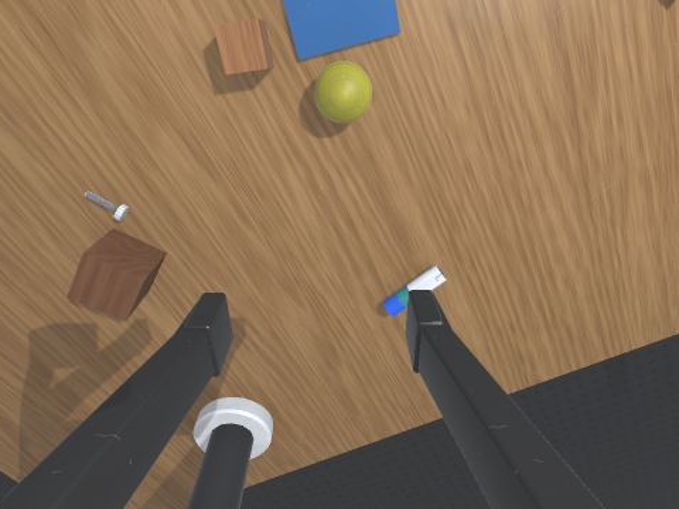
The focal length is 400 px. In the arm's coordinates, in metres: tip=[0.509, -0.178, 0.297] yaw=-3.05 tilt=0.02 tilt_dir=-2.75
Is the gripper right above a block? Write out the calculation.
Block: pixel (244, 45)
Spot straight below the gripper: (328, 163)
Offset right in the image ~ -0.053 m
Offset up in the image ~ 0.088 m
Image right, in the arm's axes = (cos(yaw), sin(yaw)) = (cos(-3.05), sin(-3.05)) = (-0.996, -0.091)
Image up, in the arm's axes = (-sin(yaw), cos(yaw)) = (0.091, -0.996)
Move = offset right * image right + offset up * image up = -0.053 * (-0.996, -0.091) + 0.088 * (0.091, -0.996) = (0.061, -0.083) m
Target = tip + move = (0.509, -0.178) + (0.061, -0.083) = (0.570, -0.261) m
Distance to move = sqrt(0.061**2 + (-0.083)**2) = 0.103 m
Lined up (within 0.02 m)? 0.103 >= 0.02, so no
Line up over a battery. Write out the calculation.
Battery: pixel (420, 282)
Spot straight below the gripper: (328, 163)
Offset right in the image ~ 0.085 m
Offset up in the image ~ -0.113 m
Image right, in the arm's axes = (cos(yaw), sin(yaw)) = (cos(-3.05), sin(-3.05)) = (-0.996, -0.091)
Image up, in the arm's axes = (-sin(yaw), cos(yaw)) = (0.091, -0.996)
Move = offset right * image right + offset up * image up = 0.085 * (-0.996, -0.091) + (-0.113) * (0.091, -0.996) = (-0.095, 0.105) m
Target = tip + move = (0.509, -0.178) + (-0.095, 0.105) = (0.414, -0.073) m
Distance to move = sqrt((-0.095)**2 + 0.105**2) = 0.142 m
Lined up to begin with (within 0.02 m)? 0.142 >= 0.02, so no
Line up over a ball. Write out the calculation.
Ball: pixel (343, 92)
Spot straight below the gripper: (328, 163)
Offset right in the image ~ 0.014 m
Offset up in the image ~ 0.060 m
Image right, in the arm's axes = (cos(yaw), sin(yaw)) = (cos(-3.05), sin(-3.05)) = (-0.996, -0.091)
Image up, in the arm's axes = (-sin(yaw), cos(yaw)) = (0.091, -0.996)
Move = offset right * image right + offset up * image up = 0.014 * (-0.996, -0.091) + 0.060 * (0.091, -0.996) = (-0.008, -0.061) m
Target = tip + move = (0.509, -0.178) + (-0.008, -0.061) = (0.501, -0.239) m
Distance to move = sqrt((-0.008)**2 + (-0.061)**2) = 0.062 m
Lined up to begin with (within 0.02 m)? 0.062 >= 0.02, so no
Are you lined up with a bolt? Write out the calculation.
Bolt: pixel (109, 205)
Spot straight below the gripper: (328, 163)
Offset right in the image ~ -0.188 m
Offset up in the image ~ -0.032 m
Image right, in the arm's axes = (cos(yaw), sin(yaw)) = (cos(-3.05), sin(-3.05)) = (-0.996, -0.091)
Image up, in the arm's axes = (-sin(yaw), cos(yaw)) = (0.091, -0.996)
Move = offset right * image right + offset up * image up = -0.188 * (-0.996, -0.091) + (-0.032) * (0.091, -0.996) = (0.184, 0.049) m
Target = tip + move = (0.509, -0.178) + (0.184, 0.049) = (0.693, -0.129) m
Distance to move = sqrt(0.184**2 + 0.049**2) = 0.190 m
Lined up (within 0.02 m)? 0.190 >= 0.02, so no
